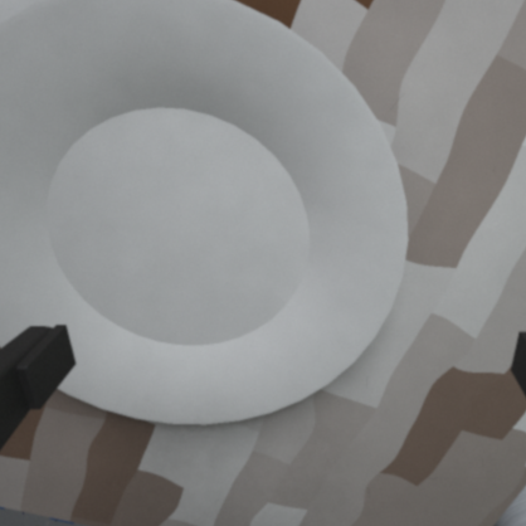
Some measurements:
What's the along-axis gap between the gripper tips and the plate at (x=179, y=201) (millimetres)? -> 127 millimetres
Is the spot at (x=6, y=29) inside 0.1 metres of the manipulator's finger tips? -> no
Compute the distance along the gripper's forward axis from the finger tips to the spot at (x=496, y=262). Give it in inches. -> 5 inches
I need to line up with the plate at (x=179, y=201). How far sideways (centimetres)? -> left: 7 centimetres
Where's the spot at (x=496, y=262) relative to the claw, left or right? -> right
